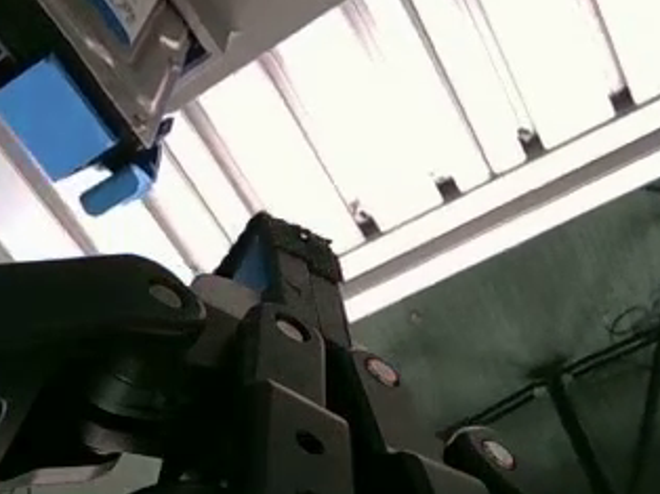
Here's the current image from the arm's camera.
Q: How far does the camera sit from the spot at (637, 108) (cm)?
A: 37.9 centimeters
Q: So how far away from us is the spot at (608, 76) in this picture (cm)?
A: 37.4 centimeters
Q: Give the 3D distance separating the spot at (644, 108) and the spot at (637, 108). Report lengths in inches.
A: 0.1 inches
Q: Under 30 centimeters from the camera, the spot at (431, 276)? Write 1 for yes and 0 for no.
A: 0
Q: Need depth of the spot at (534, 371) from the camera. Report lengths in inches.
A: 57.7 inches
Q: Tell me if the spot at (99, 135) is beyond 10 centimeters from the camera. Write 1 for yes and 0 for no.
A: 1
